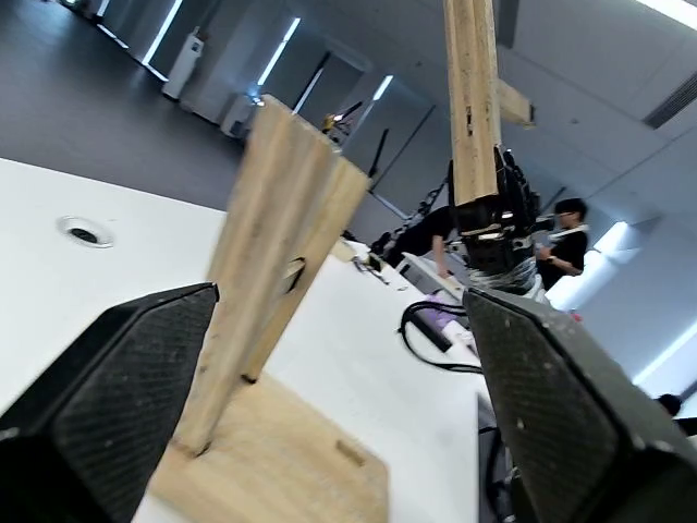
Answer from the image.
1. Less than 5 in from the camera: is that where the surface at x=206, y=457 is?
No
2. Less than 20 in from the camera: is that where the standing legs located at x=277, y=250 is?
Yes
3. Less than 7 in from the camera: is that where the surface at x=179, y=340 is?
Yes
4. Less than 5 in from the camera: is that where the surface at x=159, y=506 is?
No
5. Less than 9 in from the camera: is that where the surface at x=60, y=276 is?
No
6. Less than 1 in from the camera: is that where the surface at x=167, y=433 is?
No
